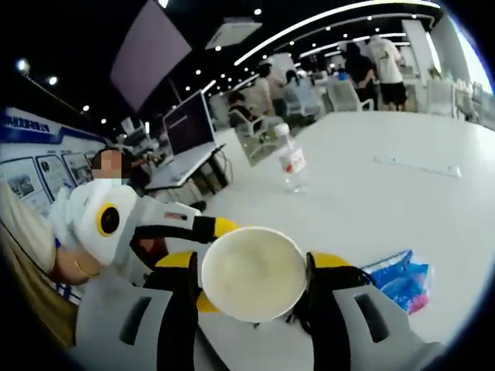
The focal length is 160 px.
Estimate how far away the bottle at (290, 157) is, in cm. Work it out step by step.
Real span ≈ 6.0 cm
Endpoints: (279, 160), (303, 154)
Apparent span = √((303 − 279)² + (160 − 154)²) = 25 px
Depth = focal length × real span ÷ apparent span = 160 × 6.0 ÷ 25 = 38.4 cm
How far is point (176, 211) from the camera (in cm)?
14.6
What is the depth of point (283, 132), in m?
0.348
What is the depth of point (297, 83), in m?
2.349
